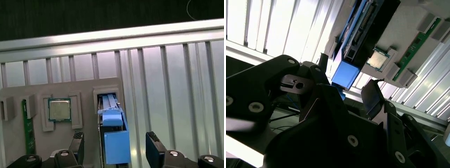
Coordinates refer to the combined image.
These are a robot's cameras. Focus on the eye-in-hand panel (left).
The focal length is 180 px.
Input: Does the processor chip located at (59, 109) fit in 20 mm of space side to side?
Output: no
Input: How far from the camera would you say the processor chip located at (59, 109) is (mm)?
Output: It's about 283 mm away.
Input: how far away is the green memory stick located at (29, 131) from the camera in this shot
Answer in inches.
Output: 11.0 in or so.
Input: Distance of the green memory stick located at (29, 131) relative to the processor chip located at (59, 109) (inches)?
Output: Looks like 2.3 in.
